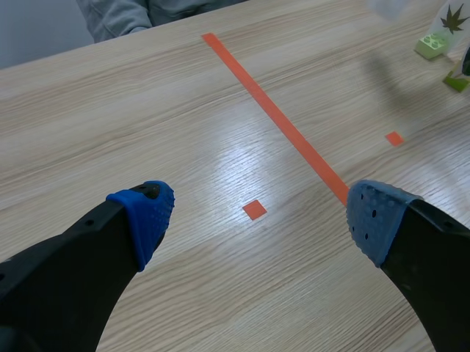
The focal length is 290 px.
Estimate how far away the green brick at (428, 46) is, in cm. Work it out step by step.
Actual size: about 4.5 cm
Edge pixels: (418, 52), (444, 39)
Apparent size = sqrt((444 - 418)^2 + (52 - 39)^2) = 29 px
Distance = focal length * actual size / apparent size = 290 * 4.5 / 29 = 45.0 cm
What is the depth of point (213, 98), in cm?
40.5
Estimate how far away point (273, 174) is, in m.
0.343
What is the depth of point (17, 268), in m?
0.061
